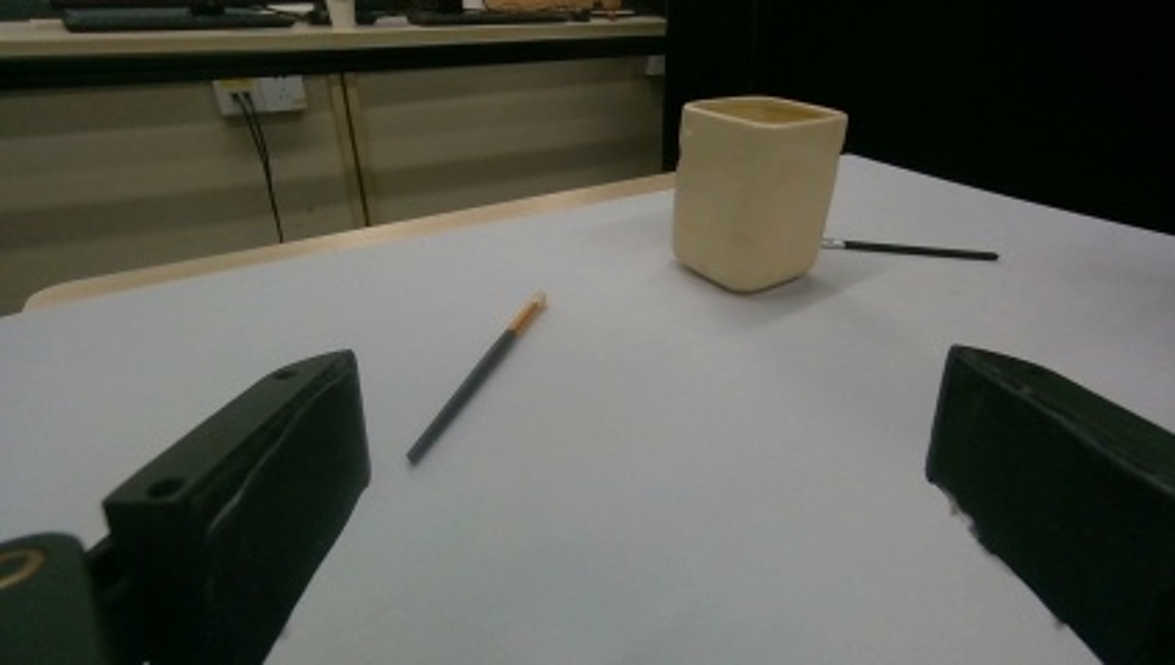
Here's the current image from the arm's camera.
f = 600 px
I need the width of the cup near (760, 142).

Somewhere near 9.8 centimetres.

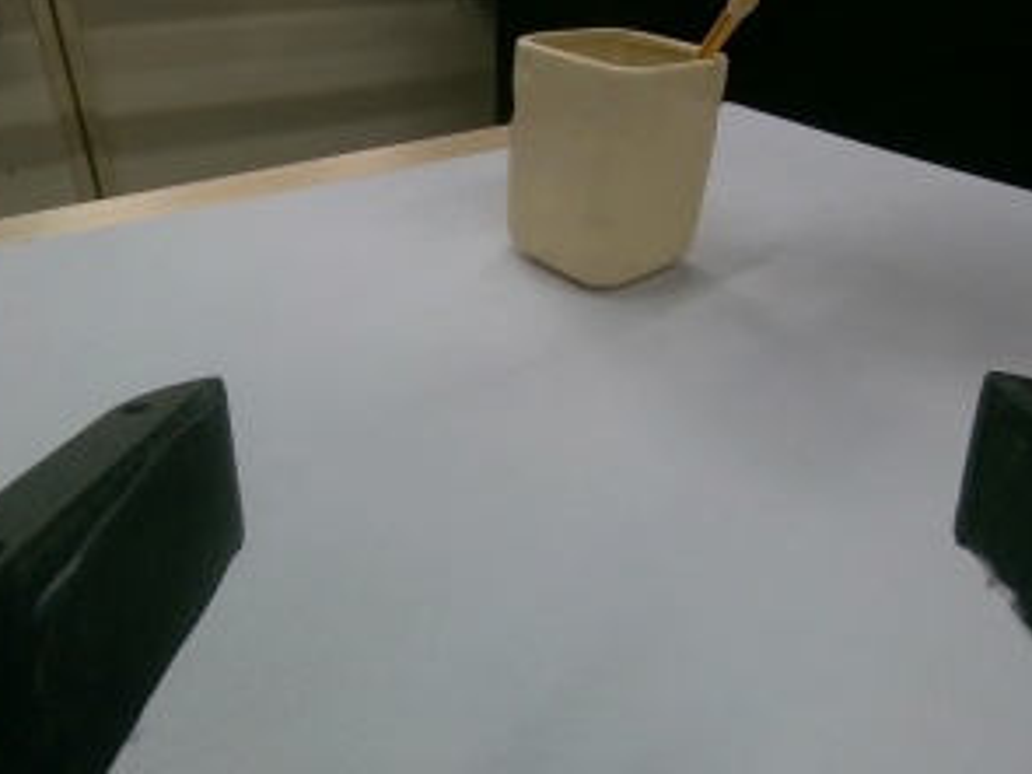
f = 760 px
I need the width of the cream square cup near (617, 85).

Somewhere near 9.6 centimetres.

